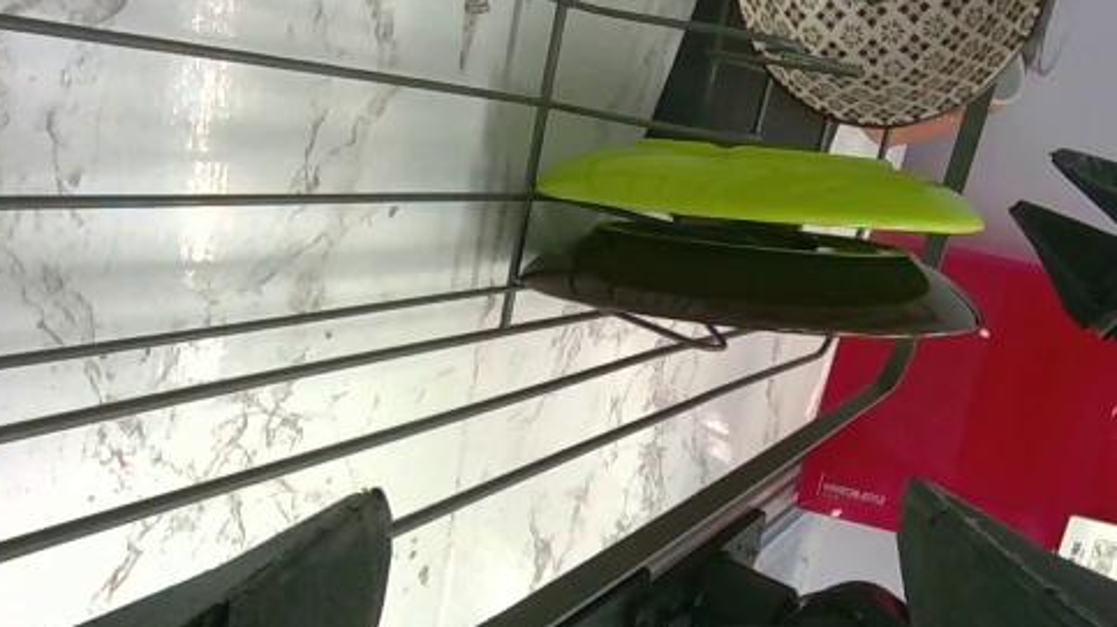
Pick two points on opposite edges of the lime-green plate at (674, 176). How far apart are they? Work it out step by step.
True span ≈ 12.4 cm
Edges: (557, 168), (963, 201)
Span in pixels = √((963 − 557)² + (201 − 168)²) = 407 px
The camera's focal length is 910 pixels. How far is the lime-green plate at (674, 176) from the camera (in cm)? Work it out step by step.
Distance from the camera = focal length × true span ÷ span in pixels = 910 × 12.4 ÷ 407 = 27.7 cm
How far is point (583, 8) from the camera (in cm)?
31.5
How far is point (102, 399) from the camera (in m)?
0.212
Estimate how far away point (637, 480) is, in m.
0.496
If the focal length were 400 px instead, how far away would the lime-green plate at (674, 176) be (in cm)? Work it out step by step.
Distance from the camera = focal length × true span ÷ span in pixels = 400 × 12.4 ÷ 407 = 12.2 cm
